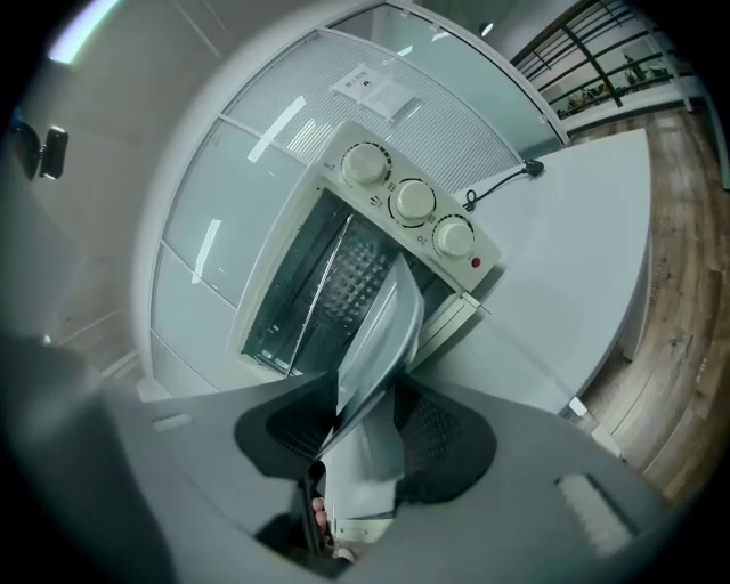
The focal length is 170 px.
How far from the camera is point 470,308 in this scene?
187mm

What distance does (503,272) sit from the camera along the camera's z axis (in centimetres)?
19.8

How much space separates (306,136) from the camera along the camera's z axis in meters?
0.778

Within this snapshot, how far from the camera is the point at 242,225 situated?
91.0cm

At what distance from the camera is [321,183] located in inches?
6.53

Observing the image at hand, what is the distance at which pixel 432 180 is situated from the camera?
158mm

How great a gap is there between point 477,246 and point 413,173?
0.110 metres

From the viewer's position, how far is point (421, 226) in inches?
6.89

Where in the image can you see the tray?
(382, 341)

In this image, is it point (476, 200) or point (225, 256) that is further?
point (225, 256)

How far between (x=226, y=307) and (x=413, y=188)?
1.428 metres

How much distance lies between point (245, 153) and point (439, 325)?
4.524 feet

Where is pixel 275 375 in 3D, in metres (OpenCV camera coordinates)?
(-0.171, 0.159, 0.277)

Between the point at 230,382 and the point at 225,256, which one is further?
the point at 230,382

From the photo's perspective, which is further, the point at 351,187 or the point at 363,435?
the point at 363,435

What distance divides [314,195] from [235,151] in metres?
1.276

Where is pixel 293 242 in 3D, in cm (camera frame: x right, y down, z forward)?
(-9.3, -6.0, 20.2)

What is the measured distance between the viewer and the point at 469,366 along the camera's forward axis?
0.166 m
